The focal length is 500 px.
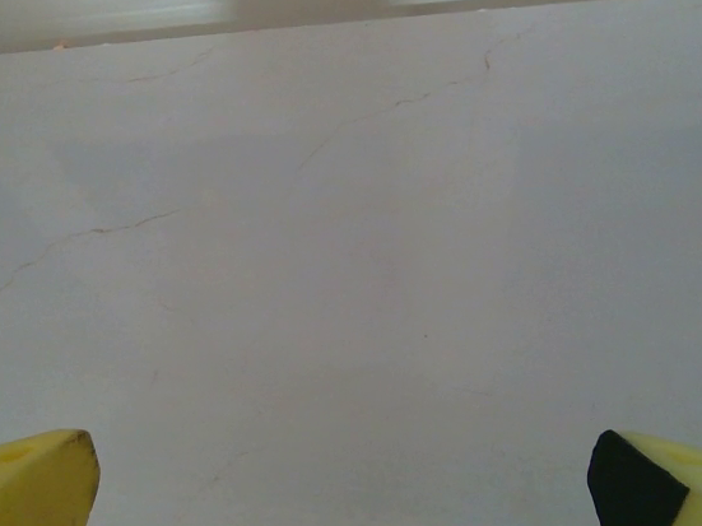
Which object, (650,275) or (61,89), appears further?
(61,89)

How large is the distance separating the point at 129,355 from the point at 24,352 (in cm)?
5.4

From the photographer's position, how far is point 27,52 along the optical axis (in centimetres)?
45.6

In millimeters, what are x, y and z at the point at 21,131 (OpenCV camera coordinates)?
(-241, -96, 359)

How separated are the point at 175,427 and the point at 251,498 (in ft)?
0.141

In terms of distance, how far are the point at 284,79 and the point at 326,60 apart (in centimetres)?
3.4

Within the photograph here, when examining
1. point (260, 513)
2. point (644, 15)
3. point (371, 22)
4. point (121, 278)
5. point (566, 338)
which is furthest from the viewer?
point (371, 22)

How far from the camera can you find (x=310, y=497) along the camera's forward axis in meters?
0.161

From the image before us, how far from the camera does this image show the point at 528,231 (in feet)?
0.737

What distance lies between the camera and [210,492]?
0.167 m

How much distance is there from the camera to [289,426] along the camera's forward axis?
0.179 meters

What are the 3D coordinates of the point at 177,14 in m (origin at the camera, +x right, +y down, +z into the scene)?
(-0.152, -0.218, 0.438)

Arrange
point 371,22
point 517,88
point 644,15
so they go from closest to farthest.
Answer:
point 517,88
point 644,15
point 371,22

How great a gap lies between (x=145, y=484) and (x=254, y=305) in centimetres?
8.2

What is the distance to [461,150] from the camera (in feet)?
0.880

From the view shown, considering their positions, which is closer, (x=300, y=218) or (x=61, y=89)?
(x=300, y=218)

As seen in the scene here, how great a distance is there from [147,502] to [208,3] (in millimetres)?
403

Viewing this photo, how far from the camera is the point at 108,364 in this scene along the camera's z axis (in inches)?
8.22

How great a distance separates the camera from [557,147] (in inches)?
10.21

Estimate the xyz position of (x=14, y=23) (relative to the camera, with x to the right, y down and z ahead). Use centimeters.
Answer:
(-32.0, -22.8, 47.1)

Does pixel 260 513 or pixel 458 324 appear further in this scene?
pixel 458 324

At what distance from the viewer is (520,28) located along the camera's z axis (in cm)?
34.5

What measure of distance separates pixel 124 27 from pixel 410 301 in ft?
1.344
